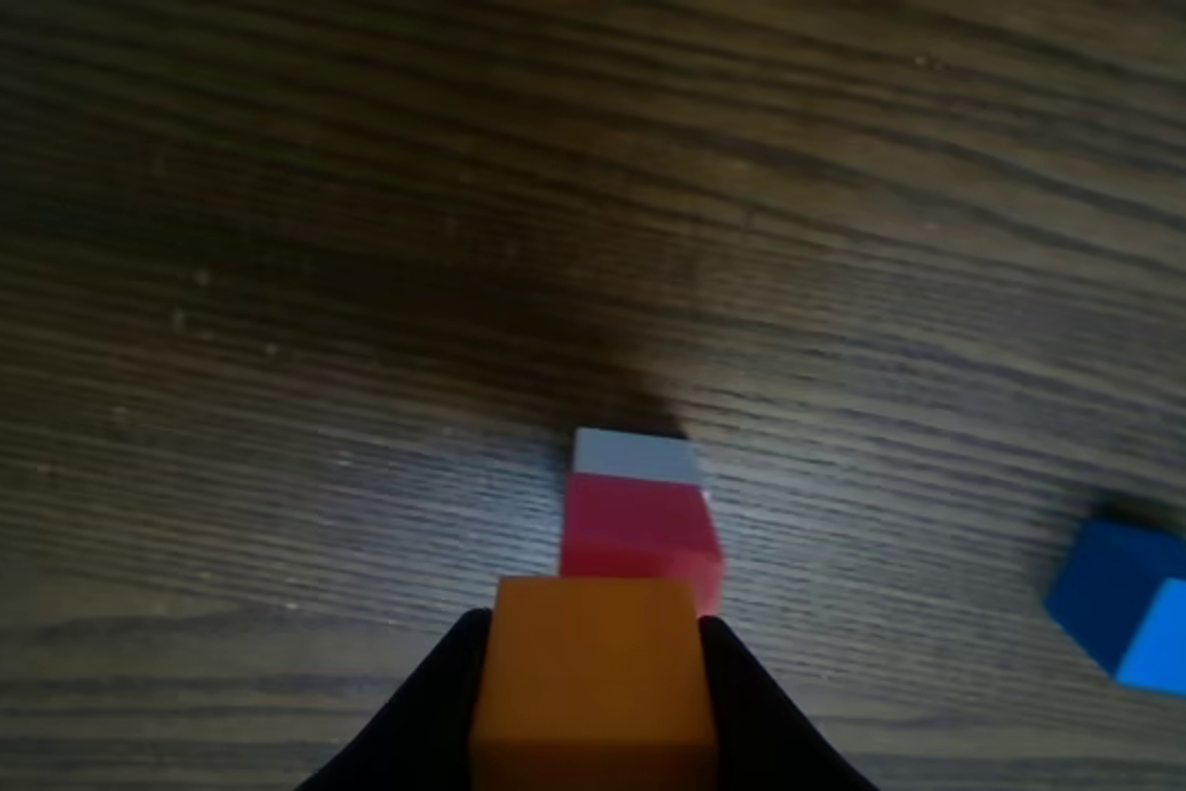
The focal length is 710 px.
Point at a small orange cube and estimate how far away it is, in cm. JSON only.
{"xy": [591, 660], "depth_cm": 8.1}
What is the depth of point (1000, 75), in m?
0.138
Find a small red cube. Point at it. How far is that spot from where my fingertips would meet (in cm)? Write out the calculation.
Where the fingertips would meet: pixel (585, 660), depth ≈ 9.6 cm
Small red cube: pixel (640, 546), depth ≈ 11.0 cm
Ahead = object depth − fingertip depth = 11.0 − 9.6 = 1.4 cm
Right of the fingertips ≈ 0.8 cm
Down from the fingertips ≈ -1.3 cm
Distance = √(ahead² + right² + down²) = √(1.4² + 0.8² + (-1.3)²) = 2.1 cm
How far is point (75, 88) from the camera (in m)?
0.139
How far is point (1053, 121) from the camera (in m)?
0.140
